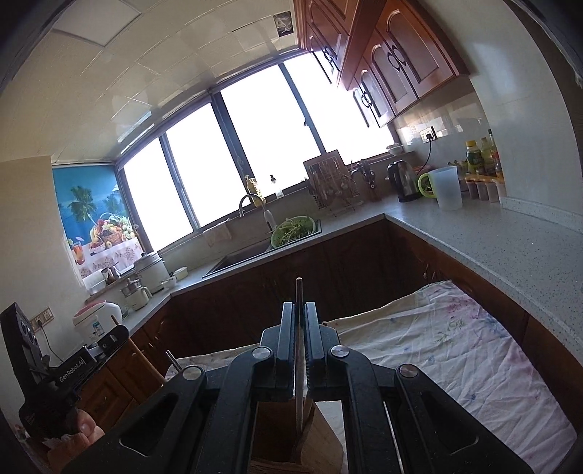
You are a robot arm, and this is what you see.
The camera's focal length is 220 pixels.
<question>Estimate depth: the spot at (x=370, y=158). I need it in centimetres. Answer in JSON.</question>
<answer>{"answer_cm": 165}</answer>
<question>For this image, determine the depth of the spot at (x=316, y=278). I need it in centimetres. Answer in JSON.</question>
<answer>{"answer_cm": 122}</answer>
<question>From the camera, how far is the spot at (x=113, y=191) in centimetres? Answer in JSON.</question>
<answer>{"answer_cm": 171}</answer>
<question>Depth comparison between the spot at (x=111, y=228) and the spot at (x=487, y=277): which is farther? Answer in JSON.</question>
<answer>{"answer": "spot at (x=111, y=228)"}</answer>
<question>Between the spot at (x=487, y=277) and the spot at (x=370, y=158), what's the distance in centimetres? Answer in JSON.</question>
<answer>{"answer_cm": 156}</answer>
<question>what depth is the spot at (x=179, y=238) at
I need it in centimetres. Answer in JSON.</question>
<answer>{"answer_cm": 199}</answer>
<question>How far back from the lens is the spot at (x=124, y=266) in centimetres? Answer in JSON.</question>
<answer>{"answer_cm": 166}</answer>
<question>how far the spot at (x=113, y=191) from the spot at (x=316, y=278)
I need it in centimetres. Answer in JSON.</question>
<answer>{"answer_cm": 222}</answer>
